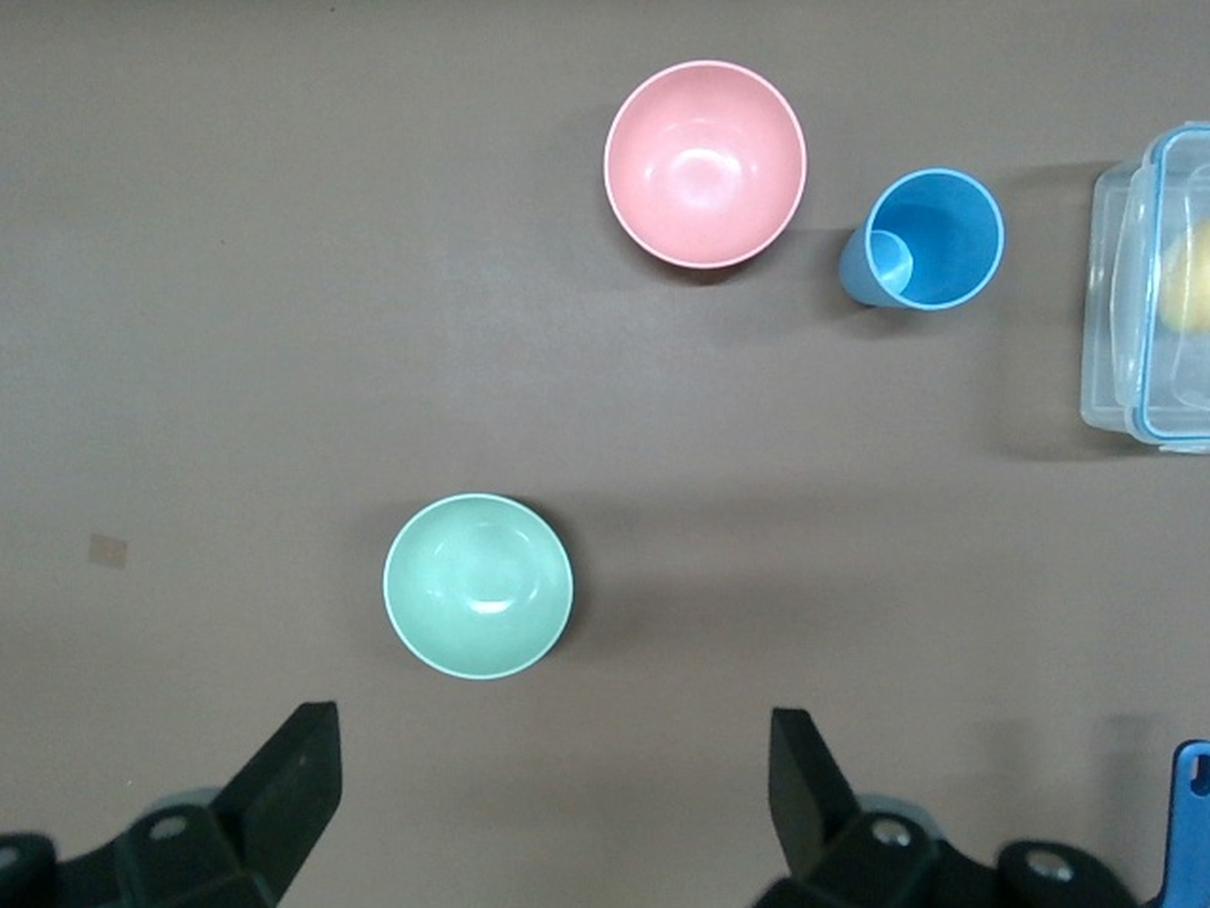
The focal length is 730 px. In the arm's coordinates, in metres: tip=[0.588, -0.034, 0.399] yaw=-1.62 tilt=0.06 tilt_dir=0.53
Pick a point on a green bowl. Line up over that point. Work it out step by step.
Green bowl: pixel (477, 576)
Where the gripper would land: (607, 498)
Error right in the image ~ -0.103 m
Error up in the image ~ -0.059 m
Image right, in the arm's axes = (cos(yaw), sin(yaw)) = (cos(-1.62), sin(-1.62)) = (-0.049, -0.999)
Image up, in the arm's axes = (-sin(yaw), cos(yaw)) = (0.999, -0.049)
Move = error right * image right + error up * image up = -0.103 * (-0.049, -0.999) + (-0.059) * (0.999, -0.049) = (-0.054, 0.106) m
Goal = tip + move = (0.588, -0.034) + (-0.054, 0.106) = (0.534, 0.072) m
Length of the move = sqrt((-0.054)**2 + 0.106**2) = 0.119 m
Lined up to begin with (within 0.02 m)? 0.119 >= 0.02, so no
